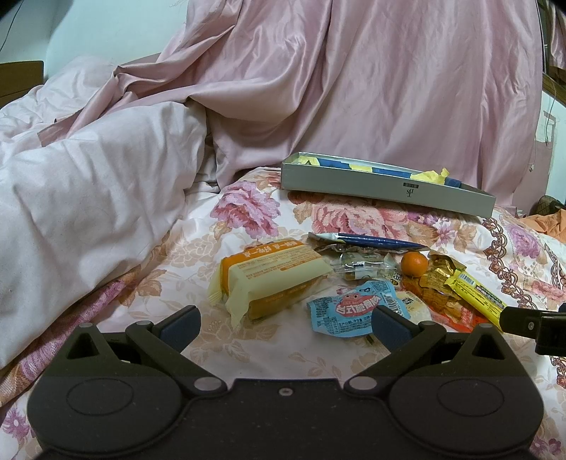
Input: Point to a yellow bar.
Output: 476,295
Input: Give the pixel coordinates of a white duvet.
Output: 88,198
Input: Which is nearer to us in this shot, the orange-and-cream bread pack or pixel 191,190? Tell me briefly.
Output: The orange-and-cream bread pack, I think.
